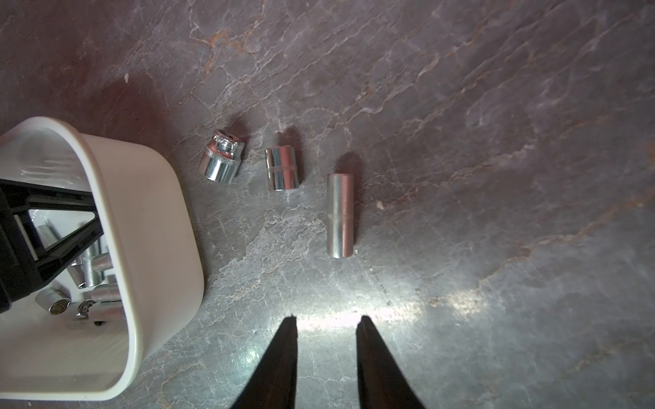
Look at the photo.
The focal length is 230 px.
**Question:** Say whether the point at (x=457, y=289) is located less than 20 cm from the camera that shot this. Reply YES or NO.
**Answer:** YES

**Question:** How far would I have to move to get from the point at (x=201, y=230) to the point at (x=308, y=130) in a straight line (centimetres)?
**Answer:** The distance is about 11.8 cm.

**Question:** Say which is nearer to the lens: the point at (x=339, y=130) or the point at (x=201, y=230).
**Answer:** It looks like the point at (x=339, y=130) is nearer.

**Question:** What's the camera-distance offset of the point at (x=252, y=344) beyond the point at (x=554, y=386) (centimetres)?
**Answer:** by 5.9 cm

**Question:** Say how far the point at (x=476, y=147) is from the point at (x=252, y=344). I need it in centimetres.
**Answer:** 20.4 cm or so.

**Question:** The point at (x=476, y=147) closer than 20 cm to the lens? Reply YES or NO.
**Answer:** YES

